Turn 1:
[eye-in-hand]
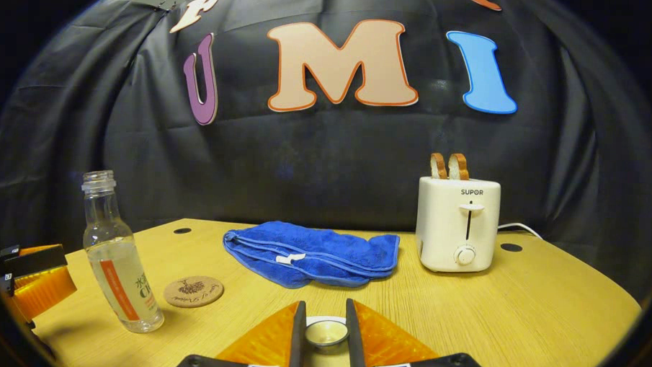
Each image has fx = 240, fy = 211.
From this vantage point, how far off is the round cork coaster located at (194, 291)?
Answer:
Approx. 26.6 centimetres.
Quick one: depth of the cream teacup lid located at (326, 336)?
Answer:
Approx. 10.0 centimetres.
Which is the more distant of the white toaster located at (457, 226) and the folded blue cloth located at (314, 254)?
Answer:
The folded blue cloth.
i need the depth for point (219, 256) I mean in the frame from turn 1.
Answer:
Approx. 43.4 centimetres.
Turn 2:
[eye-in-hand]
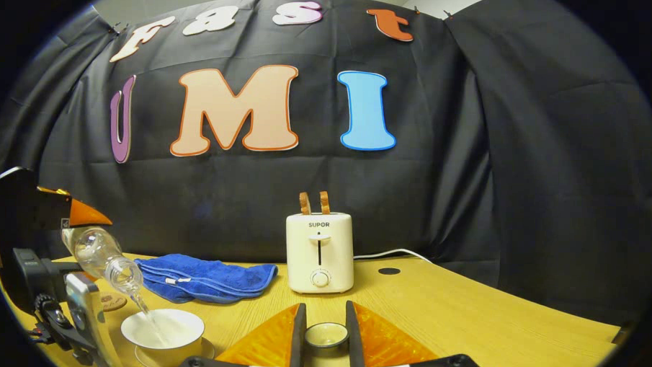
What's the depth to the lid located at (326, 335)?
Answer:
Approx. 10.2 centimetres.
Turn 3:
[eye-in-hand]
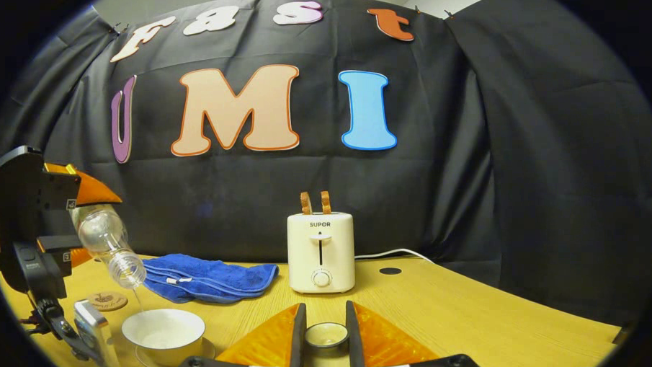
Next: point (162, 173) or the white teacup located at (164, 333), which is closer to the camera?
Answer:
The white teacup located at (164, 333).
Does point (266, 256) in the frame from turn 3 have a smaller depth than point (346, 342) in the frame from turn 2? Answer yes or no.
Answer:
No.
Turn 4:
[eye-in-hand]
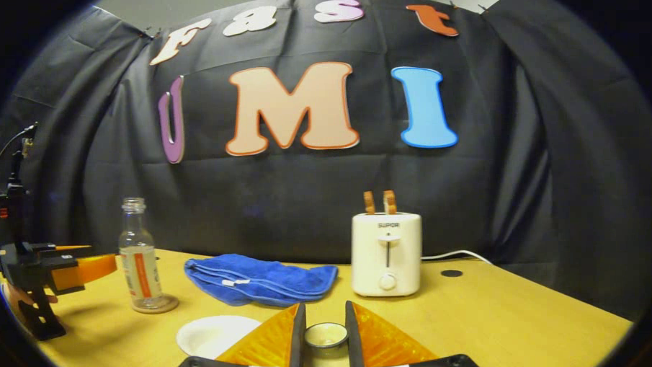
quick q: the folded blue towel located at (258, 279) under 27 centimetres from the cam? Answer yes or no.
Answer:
No.
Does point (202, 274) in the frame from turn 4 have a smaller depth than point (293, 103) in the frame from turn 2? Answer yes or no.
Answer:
Yes.
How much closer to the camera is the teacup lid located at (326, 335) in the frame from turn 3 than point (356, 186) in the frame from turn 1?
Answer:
51.3 centimetres.
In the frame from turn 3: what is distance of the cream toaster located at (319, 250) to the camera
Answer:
Approx. 43.0 centimetres.
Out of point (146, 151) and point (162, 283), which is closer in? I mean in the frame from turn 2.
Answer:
Point (162, 283).
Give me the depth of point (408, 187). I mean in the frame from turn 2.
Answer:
Approx. 70.2 centimetres.
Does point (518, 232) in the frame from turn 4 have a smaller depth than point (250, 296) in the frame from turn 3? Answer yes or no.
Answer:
No.
